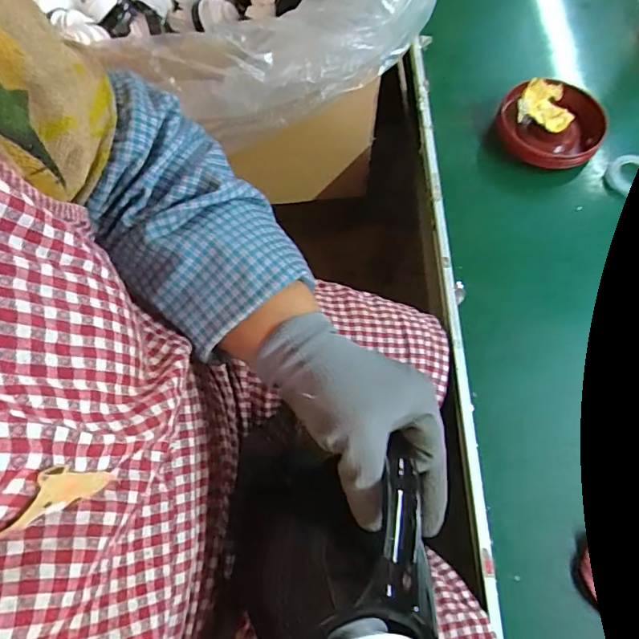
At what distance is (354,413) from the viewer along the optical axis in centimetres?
26.2

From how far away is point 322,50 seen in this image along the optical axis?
0.519 m

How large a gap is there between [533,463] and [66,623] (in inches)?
15.96

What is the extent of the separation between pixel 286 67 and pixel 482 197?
266 millimetres

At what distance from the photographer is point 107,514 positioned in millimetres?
208

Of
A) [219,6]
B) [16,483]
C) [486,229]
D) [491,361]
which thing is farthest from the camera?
[219,6]

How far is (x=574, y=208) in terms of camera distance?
1.936ft

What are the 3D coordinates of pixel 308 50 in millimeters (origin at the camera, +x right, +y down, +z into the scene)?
(-11, -284, 523)

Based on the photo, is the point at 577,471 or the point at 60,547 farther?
the point at 577,471

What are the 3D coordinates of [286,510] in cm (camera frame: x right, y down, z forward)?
(-2.3, 13.1, 33.8)

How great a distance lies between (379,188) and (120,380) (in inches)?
31.71

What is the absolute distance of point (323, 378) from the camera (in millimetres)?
275

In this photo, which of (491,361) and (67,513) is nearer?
(67,513)

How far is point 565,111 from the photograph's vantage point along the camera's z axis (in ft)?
1.988

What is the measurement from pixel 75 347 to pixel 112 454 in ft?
0.157

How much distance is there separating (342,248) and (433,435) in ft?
2.880

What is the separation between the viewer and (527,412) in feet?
1.587

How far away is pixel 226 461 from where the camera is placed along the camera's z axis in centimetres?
35.7

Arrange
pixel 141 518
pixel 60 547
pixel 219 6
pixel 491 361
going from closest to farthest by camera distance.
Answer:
pixel 60 547 → pixel 141 518 → pixel 491 361 → pixel 219 6

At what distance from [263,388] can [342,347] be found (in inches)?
6.39

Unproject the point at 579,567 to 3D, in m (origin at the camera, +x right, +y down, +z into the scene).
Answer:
(0.222, 0.212, 0.424)

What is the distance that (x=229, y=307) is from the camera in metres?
0.296

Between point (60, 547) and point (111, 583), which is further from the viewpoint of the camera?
point (111, 583)
